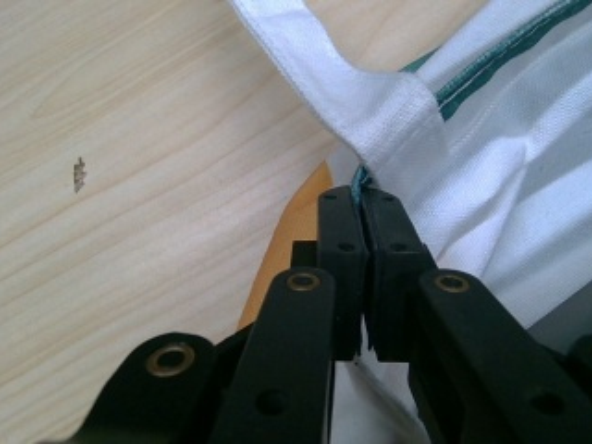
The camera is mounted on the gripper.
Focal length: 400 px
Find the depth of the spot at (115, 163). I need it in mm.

The depth is 184 mm.

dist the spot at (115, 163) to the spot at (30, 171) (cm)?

About 4.1 cm, straight-line.

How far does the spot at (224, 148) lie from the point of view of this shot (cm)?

Approximately 17.5 cm.

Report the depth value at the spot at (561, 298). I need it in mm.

Depth: 133 mm.

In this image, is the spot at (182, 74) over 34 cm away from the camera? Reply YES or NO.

NO

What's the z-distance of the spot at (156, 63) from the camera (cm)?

About 19.1 cm from the camera.

